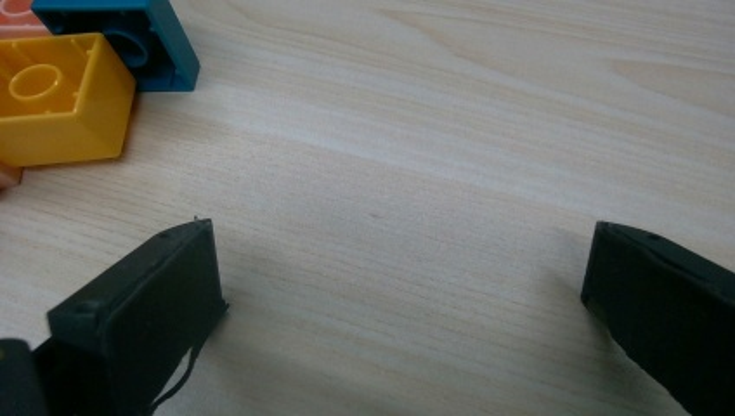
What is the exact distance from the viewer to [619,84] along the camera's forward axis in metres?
0.130

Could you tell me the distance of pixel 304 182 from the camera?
112 millimetres

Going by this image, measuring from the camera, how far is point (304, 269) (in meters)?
0.100

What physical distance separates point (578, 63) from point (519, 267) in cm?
8.4

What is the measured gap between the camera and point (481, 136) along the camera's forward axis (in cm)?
12.0

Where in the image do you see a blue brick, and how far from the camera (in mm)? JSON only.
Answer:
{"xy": [148, 44], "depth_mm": 115}

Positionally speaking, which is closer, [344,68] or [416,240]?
[416,240]

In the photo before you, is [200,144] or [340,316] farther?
[200,144]

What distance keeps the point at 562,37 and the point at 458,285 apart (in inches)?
4.21

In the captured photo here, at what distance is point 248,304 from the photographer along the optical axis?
96 millimetres

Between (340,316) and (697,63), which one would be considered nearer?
(340,316)

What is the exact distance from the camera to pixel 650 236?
2.85 inches

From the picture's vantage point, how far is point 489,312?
9.5cm

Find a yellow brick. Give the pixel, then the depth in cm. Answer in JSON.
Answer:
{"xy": [59, 99], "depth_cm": 10.1}

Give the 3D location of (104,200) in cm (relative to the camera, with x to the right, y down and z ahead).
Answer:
(-7.7, -0.2, 11.0)

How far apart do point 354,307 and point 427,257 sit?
24mm

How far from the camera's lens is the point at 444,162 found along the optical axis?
0.378 ft

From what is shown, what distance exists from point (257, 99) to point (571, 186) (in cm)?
10.3

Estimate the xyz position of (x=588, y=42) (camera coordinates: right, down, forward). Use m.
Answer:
(0.083, -0.062, 0.140)
